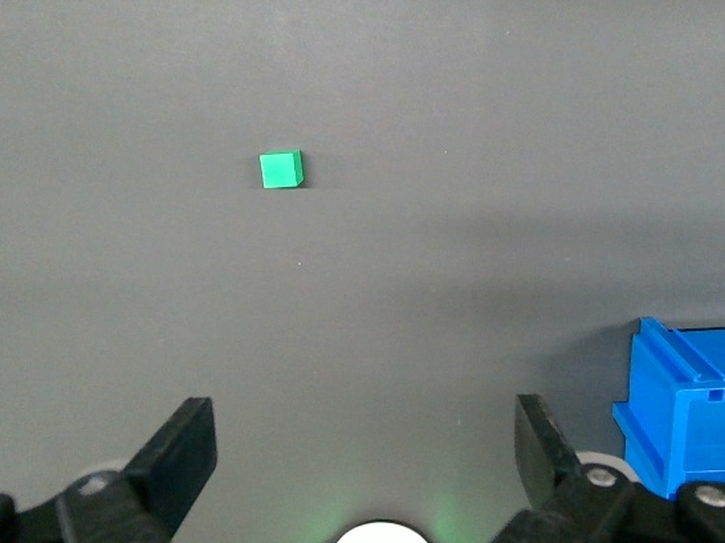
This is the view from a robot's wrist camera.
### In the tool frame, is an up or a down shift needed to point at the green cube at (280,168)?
up

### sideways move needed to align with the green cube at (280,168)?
11.5 centimeters to the left

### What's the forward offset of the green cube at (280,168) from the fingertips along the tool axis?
38.6 centimeters

